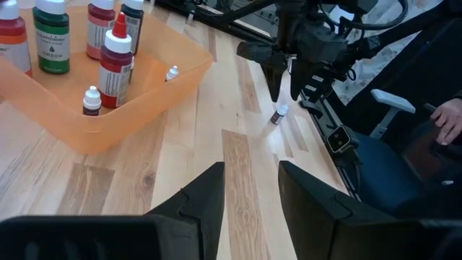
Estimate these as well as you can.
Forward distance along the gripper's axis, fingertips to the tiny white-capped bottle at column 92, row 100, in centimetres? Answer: 16.2 centimetres
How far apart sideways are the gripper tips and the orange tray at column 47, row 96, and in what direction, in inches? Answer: left 7.4 inches
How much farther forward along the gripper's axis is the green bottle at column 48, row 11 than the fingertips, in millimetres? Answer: 197 millimetres
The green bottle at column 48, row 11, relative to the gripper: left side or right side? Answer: left
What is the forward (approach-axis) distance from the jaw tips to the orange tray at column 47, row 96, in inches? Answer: 4.8 inches
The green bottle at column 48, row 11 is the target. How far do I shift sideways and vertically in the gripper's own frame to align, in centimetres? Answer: left 22.0 centimetres and up 9.5 centimetres
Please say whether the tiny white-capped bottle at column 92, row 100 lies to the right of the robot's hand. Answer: no
